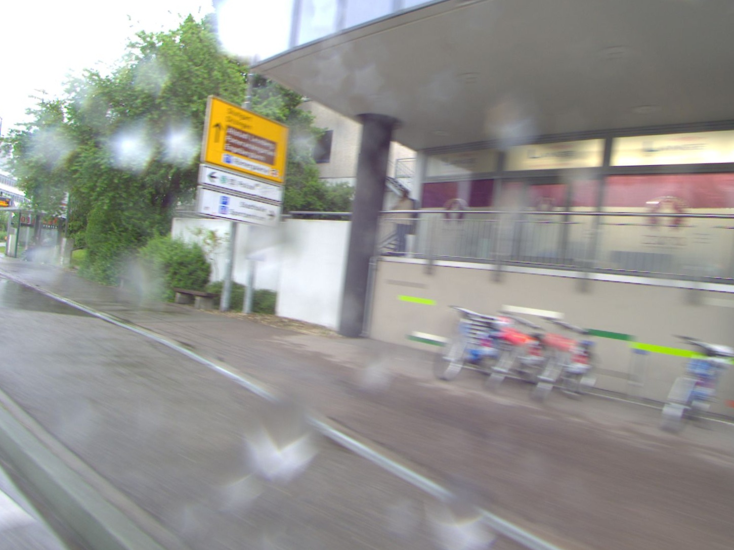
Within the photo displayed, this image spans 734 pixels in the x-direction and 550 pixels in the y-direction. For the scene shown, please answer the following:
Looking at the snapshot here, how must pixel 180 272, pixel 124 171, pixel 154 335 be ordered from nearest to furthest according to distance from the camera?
pixel 154 335, pixel 180 272, pixel 124 171

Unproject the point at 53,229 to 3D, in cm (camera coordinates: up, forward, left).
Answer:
(209, 2498, 1513)

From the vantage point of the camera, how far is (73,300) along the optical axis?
546 inches

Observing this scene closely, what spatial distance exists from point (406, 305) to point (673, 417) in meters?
5.90

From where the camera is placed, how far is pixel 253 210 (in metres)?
13.5

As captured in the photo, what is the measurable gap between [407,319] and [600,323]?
13.4 feet

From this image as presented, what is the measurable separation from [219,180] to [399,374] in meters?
7.37

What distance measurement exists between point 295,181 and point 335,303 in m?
14.4

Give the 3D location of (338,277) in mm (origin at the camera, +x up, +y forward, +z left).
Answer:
(-73, 12321, 687)

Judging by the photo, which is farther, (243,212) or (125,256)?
(125,256)

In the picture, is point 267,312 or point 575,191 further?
point 267,312

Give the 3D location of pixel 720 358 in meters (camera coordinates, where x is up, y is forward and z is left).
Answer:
(-1.03, 6.18, -4.54)

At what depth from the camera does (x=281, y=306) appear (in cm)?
1363

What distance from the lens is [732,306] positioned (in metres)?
7.06

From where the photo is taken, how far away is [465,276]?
32.6ft

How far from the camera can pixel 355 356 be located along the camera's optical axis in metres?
9.34

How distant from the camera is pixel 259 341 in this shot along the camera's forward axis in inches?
390

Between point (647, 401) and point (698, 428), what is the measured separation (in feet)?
4.71

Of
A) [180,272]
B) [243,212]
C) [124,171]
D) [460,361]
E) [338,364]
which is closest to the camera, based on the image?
[460,361]

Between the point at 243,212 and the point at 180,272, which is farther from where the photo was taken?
the point at 180,272

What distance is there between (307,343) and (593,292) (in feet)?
18.2

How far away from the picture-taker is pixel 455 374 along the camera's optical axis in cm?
755

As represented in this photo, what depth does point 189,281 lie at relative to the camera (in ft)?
54.0
